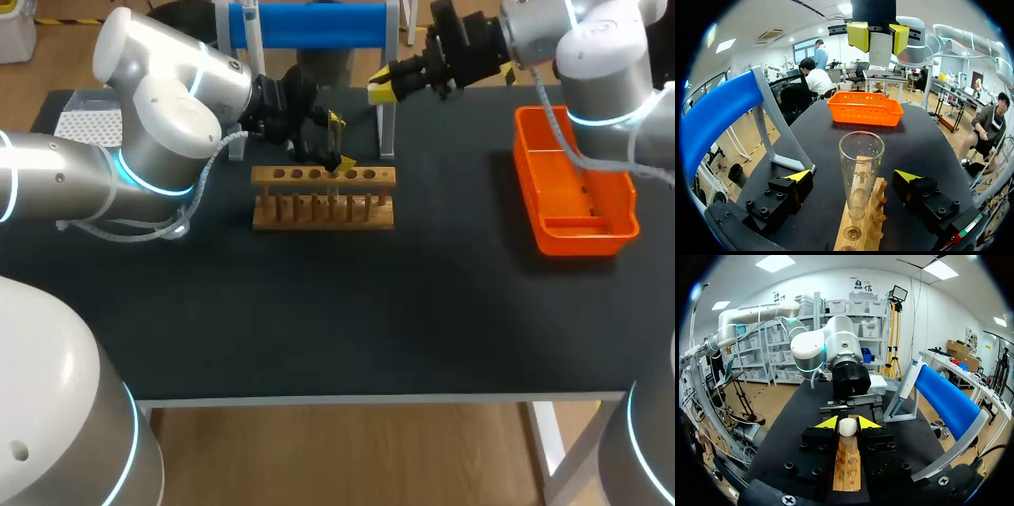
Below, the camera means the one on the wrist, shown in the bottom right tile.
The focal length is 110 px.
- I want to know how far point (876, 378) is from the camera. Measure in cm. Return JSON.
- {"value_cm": 63.8}
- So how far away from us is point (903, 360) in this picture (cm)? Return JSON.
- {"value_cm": 237.9}
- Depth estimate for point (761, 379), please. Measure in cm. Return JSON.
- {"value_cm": 212.8}
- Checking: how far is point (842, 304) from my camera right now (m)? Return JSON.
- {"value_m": 1.479}
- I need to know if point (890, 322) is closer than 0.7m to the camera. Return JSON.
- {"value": false}
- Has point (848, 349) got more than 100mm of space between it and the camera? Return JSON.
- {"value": true}
